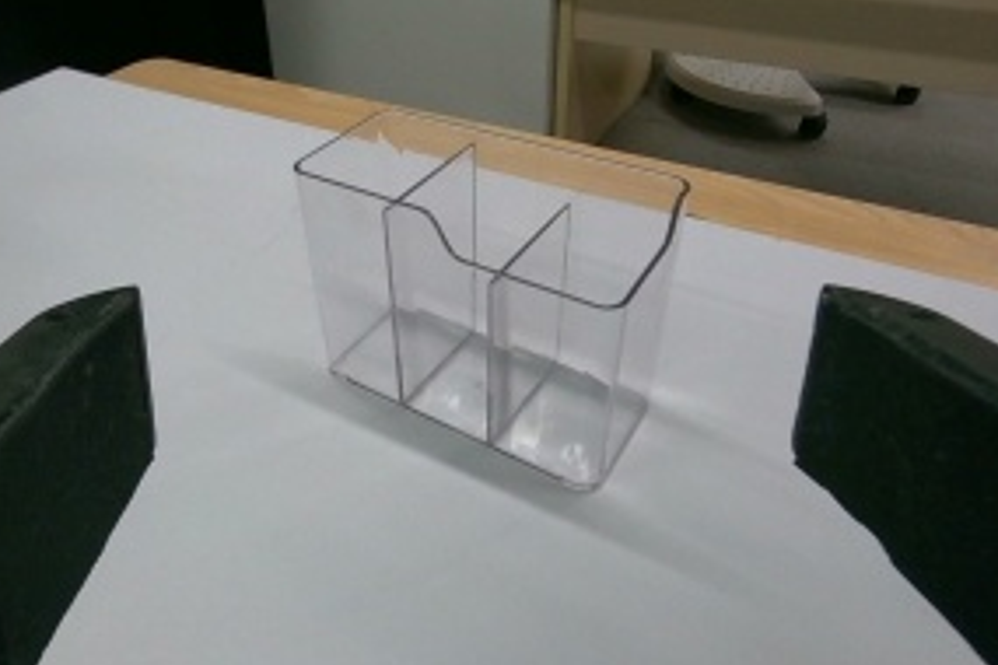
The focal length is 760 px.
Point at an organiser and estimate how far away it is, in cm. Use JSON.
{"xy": [495, 236], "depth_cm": 30.5}
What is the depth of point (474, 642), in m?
0.229
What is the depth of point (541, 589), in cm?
24.2
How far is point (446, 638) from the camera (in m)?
0.231
